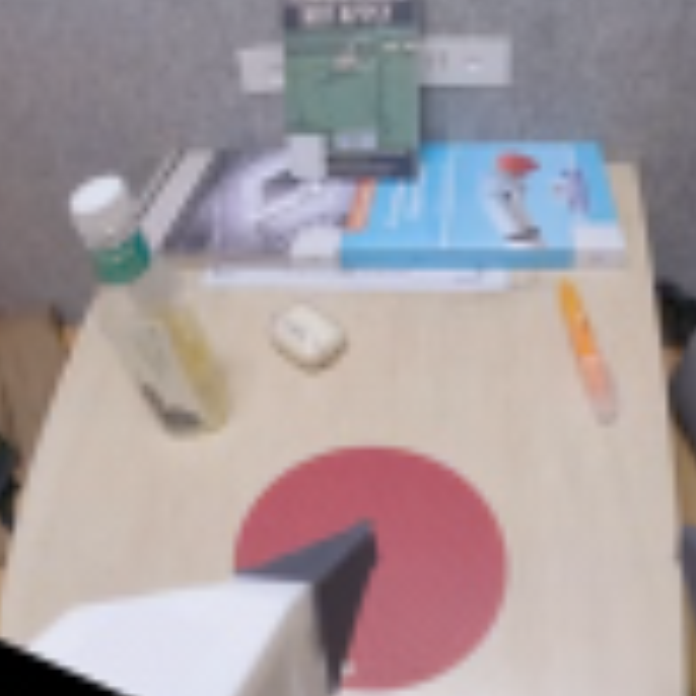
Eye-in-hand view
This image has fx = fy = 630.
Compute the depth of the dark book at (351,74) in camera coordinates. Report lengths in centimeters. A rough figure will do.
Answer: 57 cm, roughly.
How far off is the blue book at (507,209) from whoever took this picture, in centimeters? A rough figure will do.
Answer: The depth is 56 cm.
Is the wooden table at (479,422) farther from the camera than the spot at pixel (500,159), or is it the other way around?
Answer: The spot at pixel (500,159) sits farther back.
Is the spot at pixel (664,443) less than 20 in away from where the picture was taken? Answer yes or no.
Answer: Yes
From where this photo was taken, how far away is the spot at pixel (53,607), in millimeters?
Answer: 386 mm from the camera.
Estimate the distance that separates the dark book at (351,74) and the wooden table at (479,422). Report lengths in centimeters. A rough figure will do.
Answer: My estimate is 36 cm.
